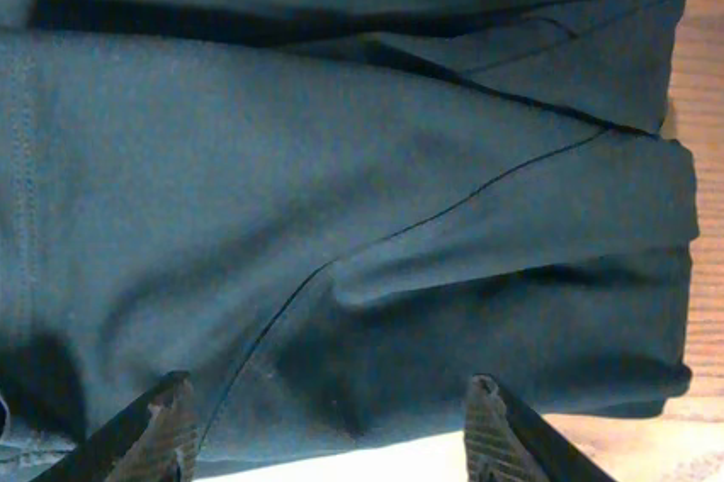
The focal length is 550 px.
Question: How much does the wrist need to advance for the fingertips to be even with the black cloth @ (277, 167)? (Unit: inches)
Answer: Approx. 3 in.

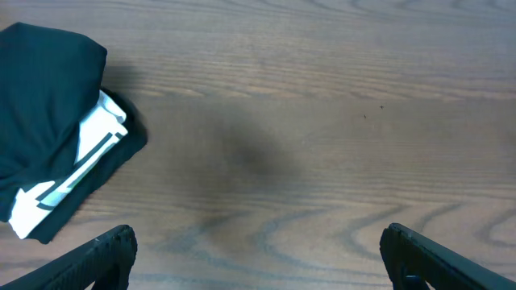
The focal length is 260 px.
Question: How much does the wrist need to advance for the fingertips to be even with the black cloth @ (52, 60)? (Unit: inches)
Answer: Approx. 8 in.

